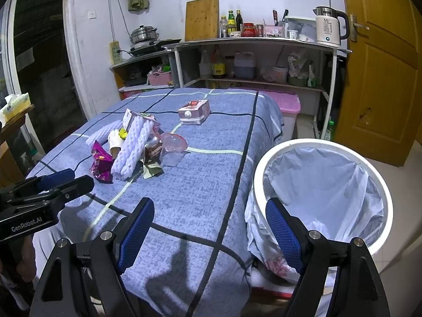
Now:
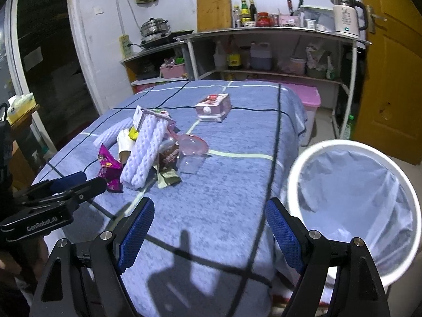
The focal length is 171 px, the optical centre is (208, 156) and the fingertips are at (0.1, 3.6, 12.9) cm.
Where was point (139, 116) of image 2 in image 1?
[128, 117]
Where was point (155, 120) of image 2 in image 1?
[143, 120]
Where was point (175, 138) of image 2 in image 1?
[159, 137]
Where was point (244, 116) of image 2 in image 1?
[221, 120]
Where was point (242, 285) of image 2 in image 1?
[213, 255]
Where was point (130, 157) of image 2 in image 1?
[121, 151]
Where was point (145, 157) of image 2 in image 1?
[133, 151]
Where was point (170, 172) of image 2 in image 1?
[154, 164]
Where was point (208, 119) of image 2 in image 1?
[189, 122]
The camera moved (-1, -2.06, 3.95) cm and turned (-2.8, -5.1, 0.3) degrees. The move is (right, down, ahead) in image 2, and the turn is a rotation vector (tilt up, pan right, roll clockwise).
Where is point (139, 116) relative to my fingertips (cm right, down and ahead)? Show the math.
Same point in image 1: (128, 117)
Lens distortion: too large to triangulate
Depth by eye ≈ 27.4 cm
Right of the camera ≈ -11.9 cm
Down from the camera ≈ -6.9 cm
Offset = (right, down, depth) - fingertips = (-11.9, -6.9, 27.4) - (0.1, 3.6, 12.9) = (-12.0, -10.5, 14.5) cm
Between the fingers? no
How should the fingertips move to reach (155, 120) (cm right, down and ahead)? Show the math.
Same point in image 1: (143, 120)
Lens distortion: small
Corrected for the turn = (143, 120) rotated by (2.8, 5.1, -0.3) degrees = (159, 113)
Shift in y = 113 - 120 = -7 px, too small to triangulate
Depth by eye ≈ 23.8 cm
Right of the camera ≈ -7.7 cm
Down from the camera ≈ -5.2 cm
Offset = (right, down, depth) - fingertips = (-7.7, -5.2, 23.8) - (0.1, 3.6, 12.9) = (-7.8, -8.8, 10.9) cm
Between the fingers? no
